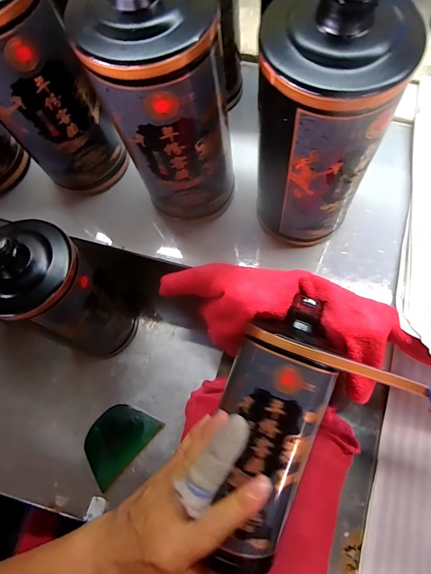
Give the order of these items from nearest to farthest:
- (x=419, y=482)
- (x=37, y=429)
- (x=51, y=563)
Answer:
(x=51, y=563)
(x=419, y=482)
(x=37, y=429)

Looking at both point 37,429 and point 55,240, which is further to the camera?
point 37,429

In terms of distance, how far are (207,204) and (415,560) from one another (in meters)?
0.39

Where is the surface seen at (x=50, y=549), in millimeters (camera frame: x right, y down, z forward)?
(-124, 200, 279)

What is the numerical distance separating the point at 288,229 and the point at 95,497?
1.079 feet

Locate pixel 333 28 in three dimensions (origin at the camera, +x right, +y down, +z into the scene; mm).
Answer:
(55, -121, 159)

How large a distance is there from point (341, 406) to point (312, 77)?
0.34 meters

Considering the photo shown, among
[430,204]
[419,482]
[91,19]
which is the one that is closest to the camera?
[91,19]

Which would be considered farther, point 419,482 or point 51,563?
point 419,482

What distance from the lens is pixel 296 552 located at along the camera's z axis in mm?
295

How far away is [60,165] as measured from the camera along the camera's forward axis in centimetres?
30.5

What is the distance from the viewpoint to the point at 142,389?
0.40m

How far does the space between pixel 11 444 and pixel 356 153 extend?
43.8cm

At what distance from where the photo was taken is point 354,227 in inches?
12.34

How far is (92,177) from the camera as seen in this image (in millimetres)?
329

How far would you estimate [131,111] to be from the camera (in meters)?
0.20

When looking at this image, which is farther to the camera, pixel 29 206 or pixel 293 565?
pixel 29 206

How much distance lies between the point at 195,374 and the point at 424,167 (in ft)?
1.03

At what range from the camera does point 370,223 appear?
312mm

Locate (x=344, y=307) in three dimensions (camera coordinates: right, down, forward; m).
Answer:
(0.100, 0.016, 0.266)

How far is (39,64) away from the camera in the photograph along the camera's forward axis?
228mm

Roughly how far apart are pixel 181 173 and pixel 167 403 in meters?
0.25

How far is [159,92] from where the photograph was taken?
0.19m
